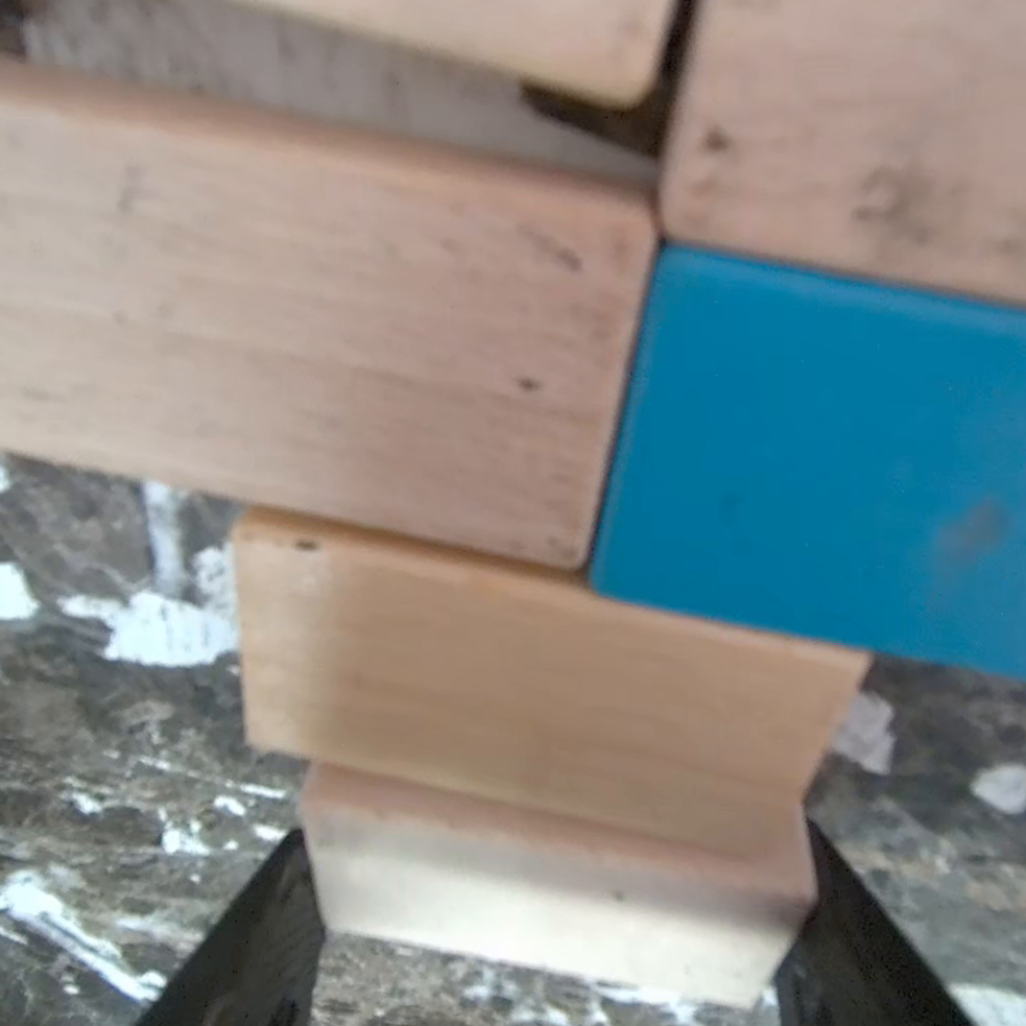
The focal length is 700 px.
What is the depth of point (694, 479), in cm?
5.7
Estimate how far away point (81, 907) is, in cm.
13.2
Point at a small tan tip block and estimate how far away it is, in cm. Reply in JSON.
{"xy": [556, 910], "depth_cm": 8.4}
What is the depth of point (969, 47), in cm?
4.1
